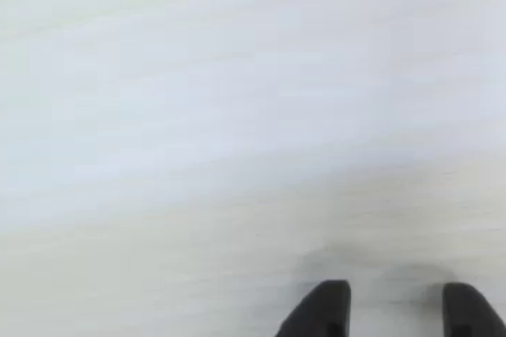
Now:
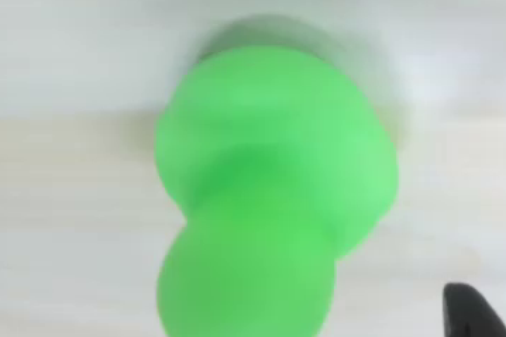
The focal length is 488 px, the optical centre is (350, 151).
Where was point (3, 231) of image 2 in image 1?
out of view
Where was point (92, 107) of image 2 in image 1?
out of view
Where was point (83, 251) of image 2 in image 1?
out of view
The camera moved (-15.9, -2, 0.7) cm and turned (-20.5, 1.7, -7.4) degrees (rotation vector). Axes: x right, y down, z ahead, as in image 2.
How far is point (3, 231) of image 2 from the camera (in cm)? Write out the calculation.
Same point in image 1: out of view, so can't triangulate
Estimated depth: about 18.1 cm
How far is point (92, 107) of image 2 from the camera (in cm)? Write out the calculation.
Same point in image 1: out of view, so can't triangulate
Estimated depth: about 15.8 cm
